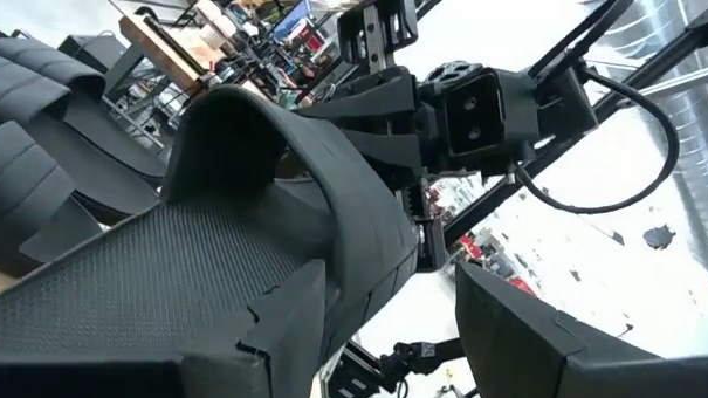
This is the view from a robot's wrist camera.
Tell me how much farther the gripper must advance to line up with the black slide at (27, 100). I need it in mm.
243
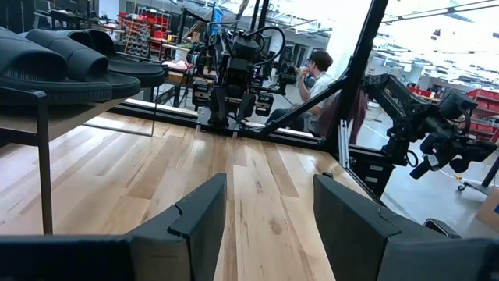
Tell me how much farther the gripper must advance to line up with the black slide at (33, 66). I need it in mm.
139
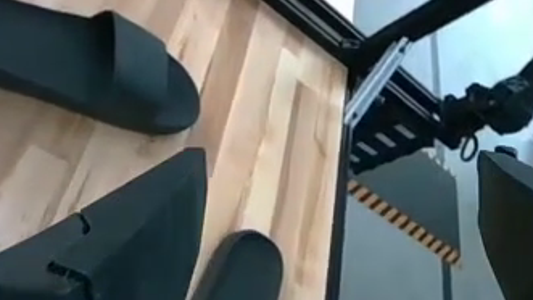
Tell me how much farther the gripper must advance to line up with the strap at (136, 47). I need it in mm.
365
